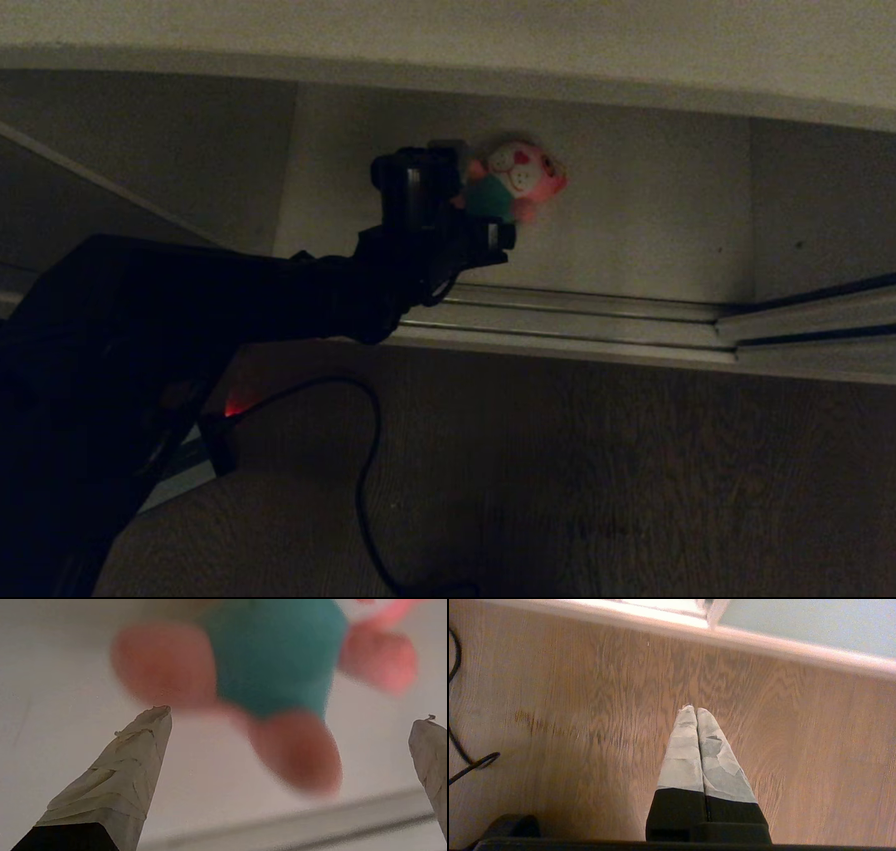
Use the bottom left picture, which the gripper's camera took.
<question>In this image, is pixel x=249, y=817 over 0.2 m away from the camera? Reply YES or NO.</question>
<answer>YES</answer>
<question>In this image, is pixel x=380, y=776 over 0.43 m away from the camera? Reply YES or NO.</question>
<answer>NO</answer>
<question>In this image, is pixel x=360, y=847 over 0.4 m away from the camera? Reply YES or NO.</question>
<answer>NO</answer>
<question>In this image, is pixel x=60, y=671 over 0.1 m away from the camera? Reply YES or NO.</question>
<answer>YES</answer>
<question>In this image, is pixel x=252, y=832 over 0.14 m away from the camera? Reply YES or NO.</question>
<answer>YES</answer>
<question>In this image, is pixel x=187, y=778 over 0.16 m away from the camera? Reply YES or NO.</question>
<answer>YES</answer>
